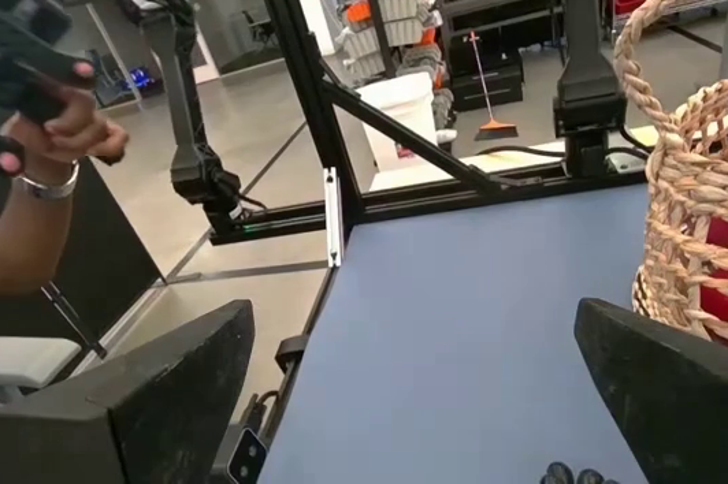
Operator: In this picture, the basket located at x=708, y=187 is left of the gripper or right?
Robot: Right.
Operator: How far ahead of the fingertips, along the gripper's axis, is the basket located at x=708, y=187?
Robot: 142 millimeters.
